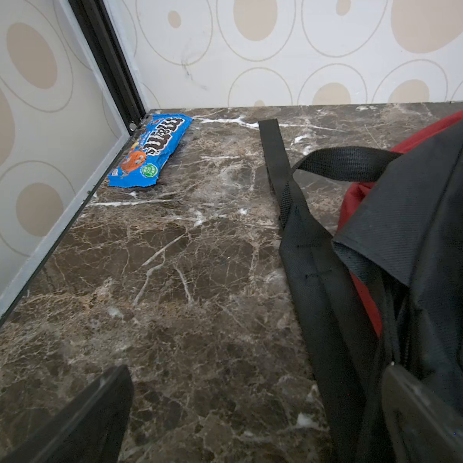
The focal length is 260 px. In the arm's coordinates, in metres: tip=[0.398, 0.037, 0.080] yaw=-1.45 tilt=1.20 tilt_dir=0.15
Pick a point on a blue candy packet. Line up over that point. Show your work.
Blue candy packet: pixel (137, 171)
Spot straight below the gripper: (265, 414)
Offset right in the image: about -0.133 m
Offset up in the image: about 0.207 m
Image right, in the arm's axes = (cos(yaw), sin(yaw)) = (cos(-1.45), sin(-1.45)) = (0.121, -0.993)
Image up, in the arm's axes = (-sin(yaw), cos(yaw)) = (0.993, 0.121)
Move = offset right * image right + offset up * image up = -0.133 * (0.121, -0.993) + 0.207 * (0.993, 0.121) = (0.189, 0.157) m
Goal = tip + move = (0.398, 0.037) + (0.189, 0.157) = (0.587, 0.194) m
Distance to move = sqrt(0.189^2 + 0.157^2) = 0.246 m
Lined up already (within 0.02 m)? 0.246 >= 0.02, so no
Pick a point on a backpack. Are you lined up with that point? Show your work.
Backpack: pixel (433, 272)
Spot straight below the gripper: (265, 414)
Offset right in the image: about 0.089 m
Offset up in the image: about 0.047 m
Image right, in the arm's axes = (cos(yaw), sin(yaw)) = (cos(-1.45), sin(-1.45)) = (0.121, -0.993)
Image up, in the arm's axes = (-sin(yaw), cos(yaw)) = (0.993, 0.121)
Move = offset right * image right + offset up * image up = 0.089 * (0.121, -0.993) + 0.047 * (0.993, 0.121) = (0.057, -0.083) m
Goal = tip + move = (0.398, 0.037) + (0.057, -0.083) = (0.455, -0.046) m
Distance to move = sqrt(0.057^2 + (-0.083)^2) = 0.101 m
Lined up (within 0.02 m)? 0.101 >= 0.02, so no
